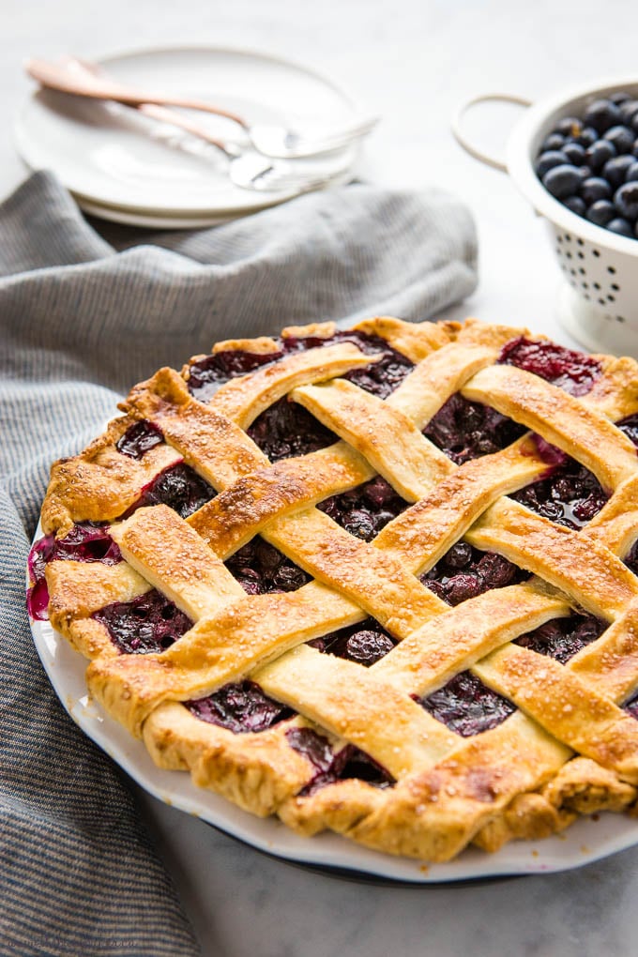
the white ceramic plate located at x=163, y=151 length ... 16.8 cm
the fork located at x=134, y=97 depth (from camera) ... 78.4 cm
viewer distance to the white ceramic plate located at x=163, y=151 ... 78.3 cm
